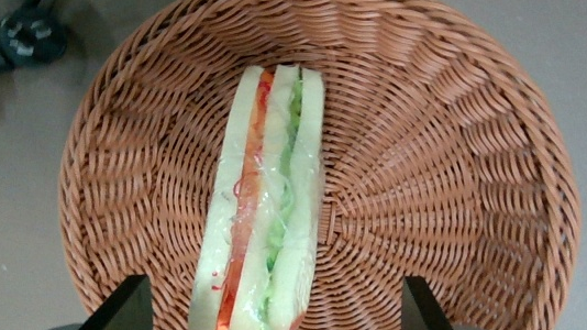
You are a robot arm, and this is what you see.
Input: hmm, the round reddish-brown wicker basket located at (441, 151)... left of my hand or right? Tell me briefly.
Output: The round reddish-brown wicker basket located at (441, 151)? right.
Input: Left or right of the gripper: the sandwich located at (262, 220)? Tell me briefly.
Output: left
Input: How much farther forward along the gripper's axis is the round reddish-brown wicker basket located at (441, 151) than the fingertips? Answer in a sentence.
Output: I'd say 105 mm.
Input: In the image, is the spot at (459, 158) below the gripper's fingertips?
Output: No.
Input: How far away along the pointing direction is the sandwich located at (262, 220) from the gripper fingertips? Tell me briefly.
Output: Something like 34 mm.
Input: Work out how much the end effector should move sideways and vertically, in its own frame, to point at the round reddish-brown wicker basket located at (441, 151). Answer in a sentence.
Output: Move the gripper 92 mm right and 32 mm up.
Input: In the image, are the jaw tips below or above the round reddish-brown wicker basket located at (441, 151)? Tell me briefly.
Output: In the image, the jaw tips are below the round reddish-brown wicker basket located at (441, 151).
